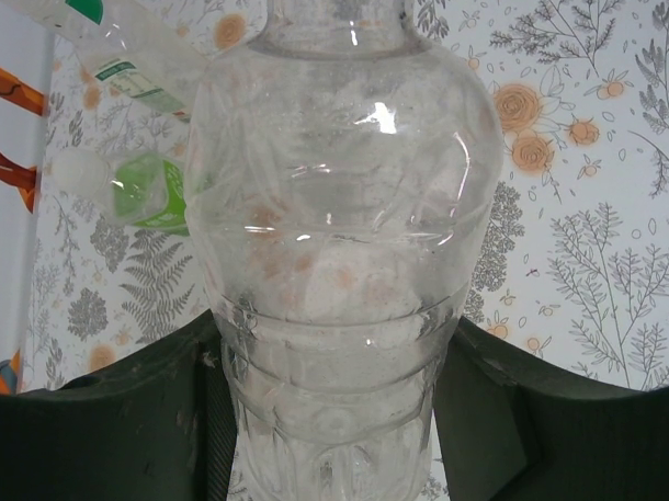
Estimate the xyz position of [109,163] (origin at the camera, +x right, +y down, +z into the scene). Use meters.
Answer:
(-0.161, -0.062, 0.302)

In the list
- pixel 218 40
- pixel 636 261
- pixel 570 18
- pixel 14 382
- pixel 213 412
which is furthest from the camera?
pixel 14 382

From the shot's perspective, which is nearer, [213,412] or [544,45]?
[213,412]

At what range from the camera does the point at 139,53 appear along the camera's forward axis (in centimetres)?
34.3

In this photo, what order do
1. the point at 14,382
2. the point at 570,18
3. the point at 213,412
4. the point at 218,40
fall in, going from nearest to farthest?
the point at 213,412
the point at 570,18
the point at 218,40
the point at 14,382

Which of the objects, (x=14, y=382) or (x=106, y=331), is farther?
(x=14, y=382)

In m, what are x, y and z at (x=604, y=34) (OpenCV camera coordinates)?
(0.207, -0.166, 0.327)

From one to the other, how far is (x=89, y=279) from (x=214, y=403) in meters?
0.460

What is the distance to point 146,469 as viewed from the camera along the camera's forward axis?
72 mm

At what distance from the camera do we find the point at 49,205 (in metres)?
0.527

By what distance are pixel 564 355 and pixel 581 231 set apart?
0.093 meters

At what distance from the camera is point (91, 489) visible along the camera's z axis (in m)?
0.061

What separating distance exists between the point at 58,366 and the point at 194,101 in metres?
0.347

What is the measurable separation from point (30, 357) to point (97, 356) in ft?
0.362

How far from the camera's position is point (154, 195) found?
33.1 centimetres

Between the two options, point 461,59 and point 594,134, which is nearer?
point 594,134

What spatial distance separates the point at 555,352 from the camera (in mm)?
317

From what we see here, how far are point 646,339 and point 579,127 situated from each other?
0.161 m

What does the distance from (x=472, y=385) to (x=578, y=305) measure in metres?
0.270

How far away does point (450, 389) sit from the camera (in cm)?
11.2

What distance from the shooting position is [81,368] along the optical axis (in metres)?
0.482

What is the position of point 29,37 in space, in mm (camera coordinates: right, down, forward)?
(-414, -288, 572)

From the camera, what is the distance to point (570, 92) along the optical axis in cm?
33.1
